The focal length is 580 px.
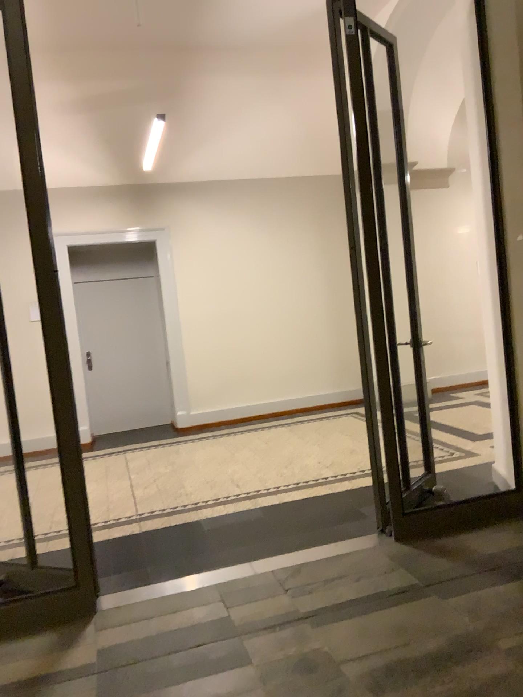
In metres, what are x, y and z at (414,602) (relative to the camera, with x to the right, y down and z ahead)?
(0.70, 1.18, 2.63)

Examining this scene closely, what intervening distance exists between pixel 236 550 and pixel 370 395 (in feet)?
3.92

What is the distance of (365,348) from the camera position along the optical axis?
11.0 feet

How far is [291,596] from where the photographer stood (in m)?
2.80

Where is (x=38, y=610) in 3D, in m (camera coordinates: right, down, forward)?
(-1.09, 1.32, 2.84)

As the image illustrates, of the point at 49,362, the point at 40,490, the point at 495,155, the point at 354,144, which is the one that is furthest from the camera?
the point at 40,490

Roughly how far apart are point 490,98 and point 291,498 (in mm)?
2905

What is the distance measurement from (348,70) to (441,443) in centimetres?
291

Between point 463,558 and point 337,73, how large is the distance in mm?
2652

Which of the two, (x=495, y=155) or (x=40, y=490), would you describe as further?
(x=40, y=490)

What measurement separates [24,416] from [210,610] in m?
1.43

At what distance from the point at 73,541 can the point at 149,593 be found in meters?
0.47

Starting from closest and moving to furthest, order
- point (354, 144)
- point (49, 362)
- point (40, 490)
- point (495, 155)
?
point (49, 362) → point (354, 144) → point (495, 155) → point (40, 490)

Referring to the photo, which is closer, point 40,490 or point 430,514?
point 430,514

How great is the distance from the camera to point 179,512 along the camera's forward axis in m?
4.14

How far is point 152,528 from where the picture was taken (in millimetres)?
3832

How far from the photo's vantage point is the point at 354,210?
3320 millimetres

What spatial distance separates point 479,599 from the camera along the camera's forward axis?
8.49ft

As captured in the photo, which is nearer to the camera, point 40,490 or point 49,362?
point 49,362

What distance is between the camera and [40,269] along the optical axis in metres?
2.80

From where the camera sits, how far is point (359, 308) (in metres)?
3.34

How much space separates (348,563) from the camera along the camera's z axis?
3.08 meters

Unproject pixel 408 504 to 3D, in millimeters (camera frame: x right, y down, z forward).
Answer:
(880, 967, 3447)
